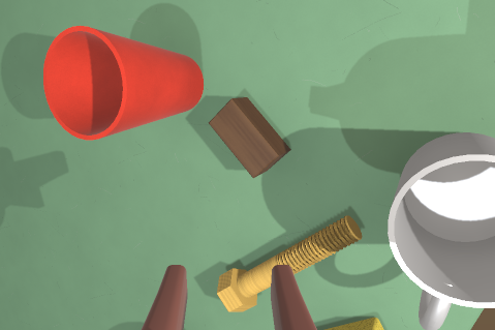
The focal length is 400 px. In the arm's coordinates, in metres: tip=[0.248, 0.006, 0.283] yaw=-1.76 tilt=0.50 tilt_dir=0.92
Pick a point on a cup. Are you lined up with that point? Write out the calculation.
Cup: at (98, 86)
Spot straight below the gripper: (344, 166)
Error right in the image ≈ -0.167 m
Error up in the image ≈ 0.058 m
Image right, in the arm's axes = (cos(yaw), sin(yaw)) = (cos(-1.76), sin(-1.76)) = (-0.188, -0.982)
Image up, in the arm's axes = (-sin(yaw), cos(yaw)) = (0.982, -0.188)
Move = error right · image right + error up · image up = -0.167 · (-0.188, -0.982) + 0.058 · (0.982, -0.188) = (0.088, 0.153) m
New position = tip + move = (0.248, 0.006) + (0.088, 0.153) = (0.336, 0.159) m
Length of the move = √(0.088² + 0.153²) = 0.177 m
Lined up (within 0.02 m)? 0.177 ≥ 0.02, so no
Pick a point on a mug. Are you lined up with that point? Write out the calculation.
Mug: at (447, 225)
Spot straight below the gripper: (344, 166)
Error right in the image ≈ 0.070 m
Error up in the image ≈ -0.032 m
Image right, in the arm's axes = (cos(yaw), sin(yaw)) = (cos(-1.76), sin(-1.76)) = (-0.188, -0.982)
Image up, in the arm's axes = (-sin(yaw), cos(yaw)) = (0.982, -0.188)
Move = error right · image right + error up · image up = 0.070 · (-0.188, -0.982) + (-0.032) · (0.982, -0.188) = (-0.045, -0.063) m
New position = tip + move = (0.248, 0.006) + (-0.045, -0.063) = (0.203, -0.057) m
Length of the move = √((-0.045)² + (-0.063)²) = 0.077 m
Lined up (within 0.02 m)? 0.077 ≥ 0.02, so no
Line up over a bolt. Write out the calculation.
Bolt: at (298, 257)
Spot straight below the gripper: (344, 166)
Error right in the image ≈ -0.025 m
Error up in the image ≈ -0.066 m
Image right, in the arm's axes = (cos(yaw), sin(yaw)) = (cos(-1.76), sin(-1.76)) = (-0.188, -0.982)
Image up, in the arm's axes = (-sin(yaw), cos(yaw)) = (0.982, -0.188)
Move = error right · image right + error up · image up = -0.025 · (-0.188, -0.982) + (-0.066) · (0.982, -0.188) = (-0.060, 0.037) m
New position = tip + move = (0.248, 0.006) + (-0.060, 0.037) = (0.188, 0.043) m
Length of the move = √((-0.060)² + 0.037²) = 0.070 m
Lined up before moving (within 0.02 m)? 0.070 ≥ 0.02, so no
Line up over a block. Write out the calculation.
Block: at (249, 136)
Spot straight below the gripper: (344, 166)
Error right in the image ≈ -0.062 m
Error up in the image ≈ 0.023 m
Image right, in the arm's axes = (cos(yaw), sin(yaw)) = (cos(-1.76), sin(-1.76)) = (-0.188, -0.982)
Image up, in the arm's axes = (-sin(yaw), cos(yaw)) = (0.982, -0.188)
Move = error right · image right + error up · image up = -0.062 · (-0.188, -0.982) + 0.023 · (0.982, -0.188) = (0.034, 0.057) m
New position = tip + move = (0.248, 0.006) + (0.034, 0.057) = (0.282, 0.063) m
Length of the move = √(0.034² + 0.057²) = 0.066 m
Lined up before moving (within 0.02 m)? 0.066 ≥ 0.02, so no
